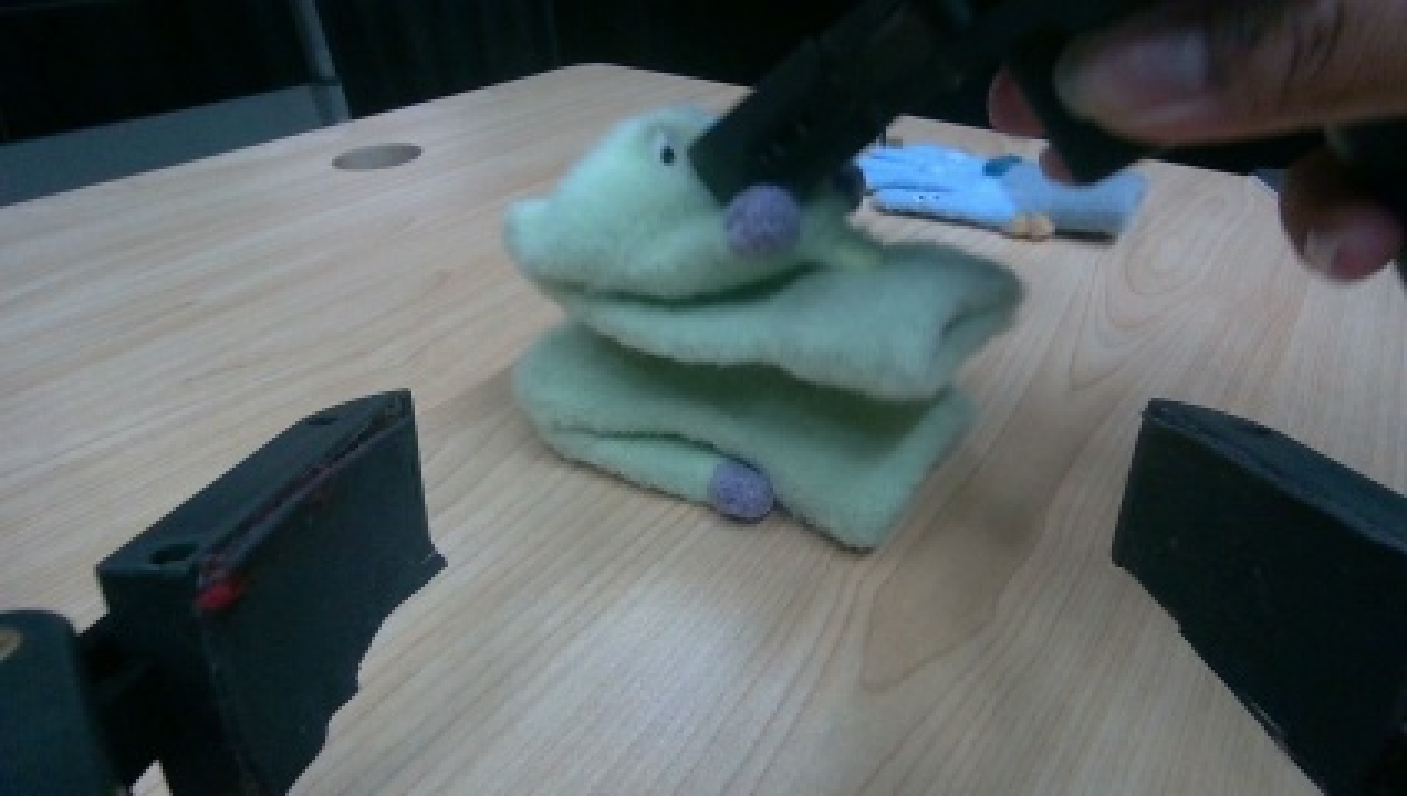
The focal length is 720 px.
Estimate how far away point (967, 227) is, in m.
0.32
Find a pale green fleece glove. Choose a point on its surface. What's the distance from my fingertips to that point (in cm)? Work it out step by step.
Where the fingertips would meet: at (764, 446), depth: about 11.4 cm
Pale green fleece glove: at (748, 389), depth: about 18.3 cm
Forward = object depth - fingertip depth = 18.3 - 11.4 = 6.9 cm
Right of the fingertips: about 0.2 cm
Down from the fingertips: about -1.0 cm
Straight-line distance = sqrt(forward^2 + right^2 + down^2) = sqrt(6.9^2 + 0.2^2 + (-1.0)^2) = 7.0 cm
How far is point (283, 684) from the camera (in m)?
0.07
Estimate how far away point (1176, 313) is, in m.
0.26
